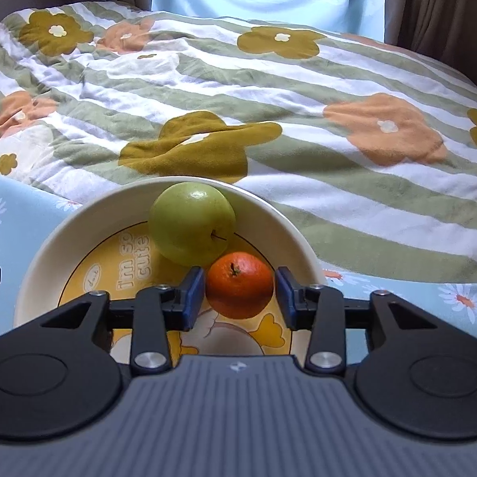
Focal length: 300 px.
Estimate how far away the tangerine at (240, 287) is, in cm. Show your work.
Real size ≈ 3.4 cm
Edges: (240, 251), (240, 319)
Size in pixels = 319 - 251 = 68 px
Depth = focal length × real size / size in pixels = 300 × 3.4 / 68 = 15.0 cm
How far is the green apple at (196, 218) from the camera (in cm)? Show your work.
Real size ≈ 5.6 cm
Edges: (161, 254), (222, 193)
Size in pixels = √((222 - 161)² + (254 - 193)²) = 86 px
Depth = focal length × real size / size in pixels = 300 × 5.6 / 86 = 19.5 cm
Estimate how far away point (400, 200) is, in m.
0.47
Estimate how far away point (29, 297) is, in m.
0.16
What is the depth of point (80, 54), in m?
0.88
